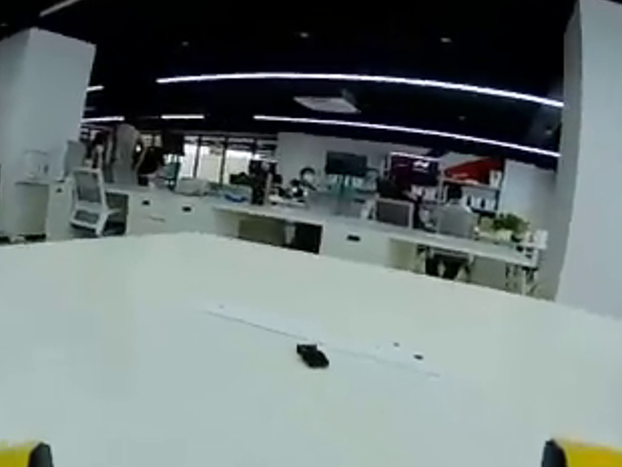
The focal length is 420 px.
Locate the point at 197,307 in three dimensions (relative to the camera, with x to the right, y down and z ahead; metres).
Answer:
(-0.131, 0.085, 0.468)

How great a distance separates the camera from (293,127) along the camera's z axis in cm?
466.7

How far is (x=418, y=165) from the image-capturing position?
451.7 cm

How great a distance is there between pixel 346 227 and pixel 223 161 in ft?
8.800

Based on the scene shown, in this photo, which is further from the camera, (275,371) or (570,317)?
(570,317)

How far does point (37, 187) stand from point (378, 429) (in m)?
4.879

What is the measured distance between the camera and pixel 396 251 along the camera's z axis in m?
2.344

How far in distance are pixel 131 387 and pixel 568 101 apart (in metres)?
2.909

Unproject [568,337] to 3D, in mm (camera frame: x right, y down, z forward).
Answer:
(391, 149, 535)

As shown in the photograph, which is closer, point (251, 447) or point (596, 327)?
point (251, 447)

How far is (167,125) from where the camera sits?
489.8 centimetres

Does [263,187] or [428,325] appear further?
[263,187]

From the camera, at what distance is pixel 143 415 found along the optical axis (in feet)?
0.738

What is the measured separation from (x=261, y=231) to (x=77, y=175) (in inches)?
69.67

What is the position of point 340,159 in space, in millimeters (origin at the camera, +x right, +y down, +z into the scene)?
(320, -817, 4570)

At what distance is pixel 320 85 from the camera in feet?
15.004

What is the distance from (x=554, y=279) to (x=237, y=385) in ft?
7.970

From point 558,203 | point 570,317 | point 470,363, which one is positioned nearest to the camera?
point 470,363

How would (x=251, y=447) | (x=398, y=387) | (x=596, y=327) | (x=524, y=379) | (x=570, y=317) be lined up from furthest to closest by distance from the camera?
(x=570, y=317) → (x=596, y=327) → (x=524, y=379) → (x=398, y=387) → (x=251, y=447)

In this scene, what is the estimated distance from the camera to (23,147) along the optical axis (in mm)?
3835

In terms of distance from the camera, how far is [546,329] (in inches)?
22.19

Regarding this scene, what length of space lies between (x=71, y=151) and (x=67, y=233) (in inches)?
36.31

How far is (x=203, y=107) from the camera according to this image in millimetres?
4768
